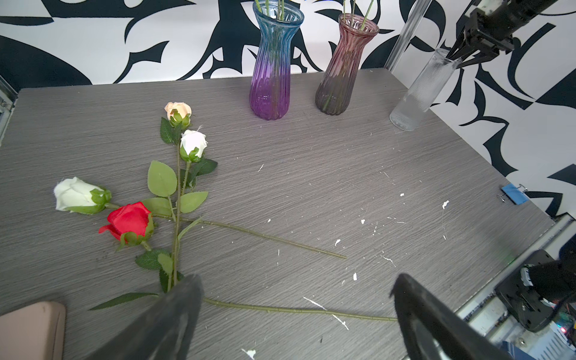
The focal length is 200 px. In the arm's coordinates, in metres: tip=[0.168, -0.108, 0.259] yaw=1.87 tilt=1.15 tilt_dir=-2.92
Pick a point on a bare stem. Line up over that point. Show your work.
Bare stem: pixel (211, 301)
Going straight down, the gripper lands at: (263, 328)
Gap right in the picture ≈ -0.079 m
Gap up in the picture ≈ 0.029 m
Picture right, in the arm's axes = (cos(yaw), sin(yaw)) = (cos(1.87), sin(1.87)) = (-0.295, 0.956)
Picture up, in the arm's axes = (-sin(yaw), cos(yaw)) = (-0.956, -0.295)
Move = gap right × picture right + gap up × picture up = -0.079 × (-0.295, 0.956) + 0.029 × (-0.956, -0.295) = (-0.004, -0.084) m
Goal = tip + move = (0.168, -0.108) + (-0.004, -0.084) = (0.164, -0.192) m
Length of the move = √((-0.004)² + (-0.084)²) = 0.084 m
Lined up to begin with (within 0.02 m)? 0.084 ≥ 0.02, so no
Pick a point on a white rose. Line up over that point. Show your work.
White rose: pixel (193, 143)
Going straight down, the gripper lands at: (263, 328)
Gap right in the picture ≈ -0.166 m
Gap up in the picture ≈ 0.276 m
Picture right, in the arm's axes = (cos(yaw), sin(yaw)) = (cos(1.87), sin(1.87)) = (-0.295, 0.956)
Picture up, in the arm's axes = (-sin(yaw), cos(yaw)) = (-0.956, -0.295)
Move = gap right × picture right + gap up × picture up = -0.166 × (-0.295, 0.956) + 0.276 × (-0.956, -0.295) = (-0.215, -0.240) m
Goal = tip + move = (0.168, -0.108) + (-0.215, -0.240) = (-0.047, -0.348) m
Length of the move = √((-0.215)² + (-0.240)²) = 0.322 m
Lined up to begin with (within 0.02 m)? 0.322 ≥ 0.02, so no
